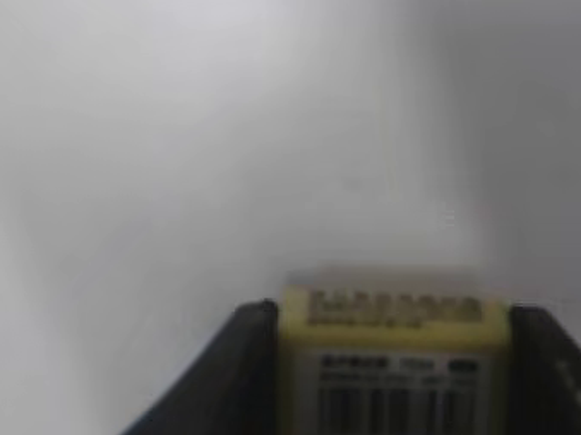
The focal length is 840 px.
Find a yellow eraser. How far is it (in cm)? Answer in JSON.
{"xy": [395, 386], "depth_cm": 10.9}
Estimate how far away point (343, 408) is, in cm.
11.0
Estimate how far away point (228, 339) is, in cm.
10.5
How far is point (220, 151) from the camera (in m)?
0.130
